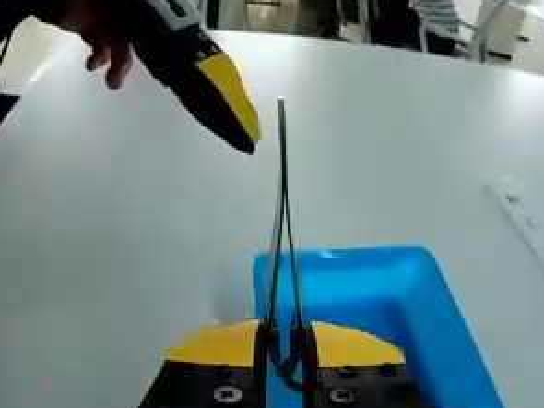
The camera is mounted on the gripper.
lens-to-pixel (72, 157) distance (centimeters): 36
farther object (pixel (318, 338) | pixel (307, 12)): pixel (307, 12)
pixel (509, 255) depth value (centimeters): 33
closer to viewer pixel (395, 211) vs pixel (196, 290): pixel (196, 290)
